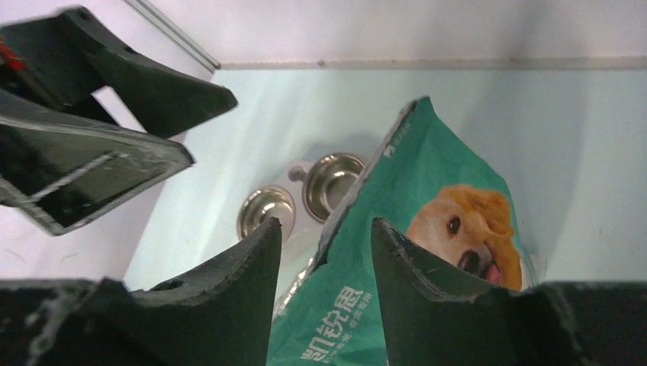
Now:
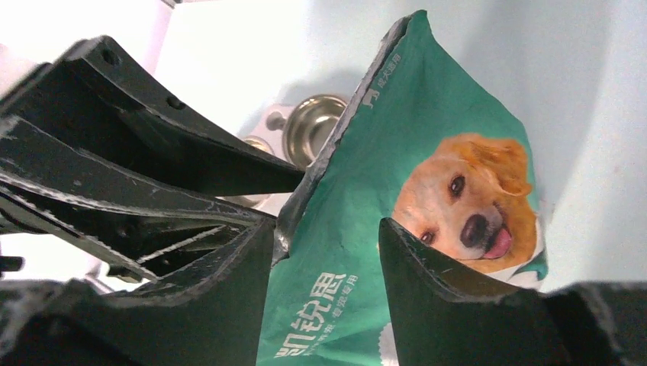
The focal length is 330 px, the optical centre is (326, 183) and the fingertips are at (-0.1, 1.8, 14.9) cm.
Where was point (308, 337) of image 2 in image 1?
[329, 343]
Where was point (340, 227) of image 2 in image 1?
[361, 249]
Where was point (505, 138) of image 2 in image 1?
[490, 189]
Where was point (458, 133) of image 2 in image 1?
[454, 184]
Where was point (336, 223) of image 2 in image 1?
[359, 245]
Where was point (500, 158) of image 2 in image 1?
[488, 205]
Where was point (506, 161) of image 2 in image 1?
[493, 207]
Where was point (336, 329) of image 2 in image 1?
[352, 340]
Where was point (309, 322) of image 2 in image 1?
[331, 328]
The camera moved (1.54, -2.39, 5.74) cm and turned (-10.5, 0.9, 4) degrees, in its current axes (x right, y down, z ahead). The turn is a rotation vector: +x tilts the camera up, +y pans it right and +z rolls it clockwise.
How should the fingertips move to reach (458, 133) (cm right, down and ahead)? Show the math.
In image 1: (454, 184)
Lens distortion: small
With the camera's turn undone = (454, 184) rotated by (10.5, -0.9, -4) degrees = (448, 114)
Parallax in y = 114 − 133 = -19 px
Pixels from centre = 114 − 183 = -69 px
Depth = (focal length × move down − pixels from centre × move ahead) ÷ parallax = (330 × (-2.39) − (-69) × 5.74) ÷ (-19) = (-788.7 − (-396.06)) ÷ (-19) = -392.64 ÷ (-19) = 20.7 cm
Right of the camera = (x − centre x) × depth ÷ focal length = (458 − 326) × 20.7 ÷ 330 = 8.3 cm
Down from the camera = (y − centre y) × depth ÷ focal length = (133 − 183) × 20.7 ÷ 330 = -3.1 cm
From the fingertips = (right, down, depth) − fingertips = (8.3, -3.1, 20.7) − (-0.1, 1.8, 14.9) = (8.4, -4.9, 5.8) cm
Is that point where the fingertips would close? no
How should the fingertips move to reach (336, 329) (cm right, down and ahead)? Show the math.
In image 1: (352, 340)
Lens distortion: small
With the camera's turn undone = (352, 340) rotated by (10.5, -0.9, -4) degrees = (353, 269)
Parallax in y = 269 − 329 = -60 px
Pixels from centre = 269 − 183 = 86 px
Depth = (focal length × move down − pixels from centre × move ahead) ÷ parallax = (330 × (-2.39) − 86 × 5.74) ÷ (-60) = (-788.7 − 493.64) ÷ (-60) = -1282.34 ÷ (-60) = 21.4 cm
Right of the camera = (x − centre x) × depth ÷ focal length = (336 − 326) × 21.4 ÷ 330 = 0.6 cm
Down from the camera = (y − centre y) × depth ÷ focal length = (329 − 183) × 21.4 ÷ 330 = 9.5 cm
From the fingertips = (right, down, depth) − fingertips = (0.6, 9.5, 21.4) − (-0.1, 1.8, 14.9) = (0.7, 7.7, 6.5) cm
Is that point where the fingertips would close? no
